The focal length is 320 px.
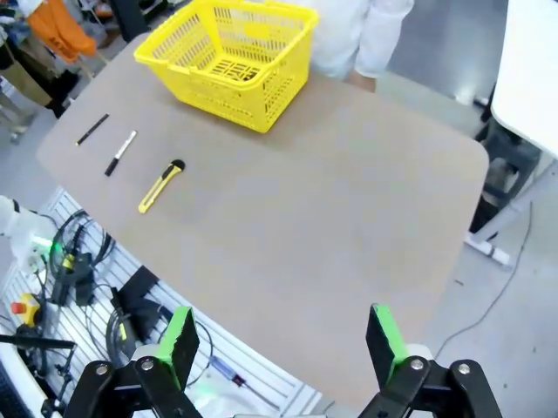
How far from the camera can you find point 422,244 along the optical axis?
1.740 feet

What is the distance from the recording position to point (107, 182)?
70.0cm

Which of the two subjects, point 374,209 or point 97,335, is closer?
point 374,209

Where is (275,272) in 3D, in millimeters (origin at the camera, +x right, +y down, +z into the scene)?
(-6, 99, 555)

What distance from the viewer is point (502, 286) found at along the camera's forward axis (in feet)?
4.196

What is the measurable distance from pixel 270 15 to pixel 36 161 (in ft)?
8.460

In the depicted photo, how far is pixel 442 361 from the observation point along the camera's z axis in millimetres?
1210

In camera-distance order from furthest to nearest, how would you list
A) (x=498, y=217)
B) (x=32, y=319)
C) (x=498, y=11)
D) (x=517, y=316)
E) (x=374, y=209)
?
(x=498, y=11) → (x=517, y=316) → (x=498, y=217) → (x=32, y=319) → (x=374, y=209)

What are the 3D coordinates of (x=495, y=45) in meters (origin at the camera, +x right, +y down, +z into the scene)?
(1.763, -1.390, 1.876)

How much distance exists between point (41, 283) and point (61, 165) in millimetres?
357

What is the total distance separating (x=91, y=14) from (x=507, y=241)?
13.645 feet

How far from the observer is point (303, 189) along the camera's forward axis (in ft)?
1.990

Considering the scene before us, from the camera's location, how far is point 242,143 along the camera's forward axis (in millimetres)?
673

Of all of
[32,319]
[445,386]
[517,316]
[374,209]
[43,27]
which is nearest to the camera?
[445,386]

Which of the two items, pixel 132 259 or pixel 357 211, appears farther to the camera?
pixel 132 259

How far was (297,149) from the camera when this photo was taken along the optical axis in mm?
645

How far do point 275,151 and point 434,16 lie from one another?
8.083 ft

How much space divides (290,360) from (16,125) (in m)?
3.556

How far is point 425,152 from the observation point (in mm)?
598

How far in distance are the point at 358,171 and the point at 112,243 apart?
2.192 ft

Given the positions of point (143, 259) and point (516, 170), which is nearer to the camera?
point (143, 259)

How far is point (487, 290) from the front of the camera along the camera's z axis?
1290 millimetres

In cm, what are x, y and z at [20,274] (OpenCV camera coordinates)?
(-88.7, 20.1, 81.2)
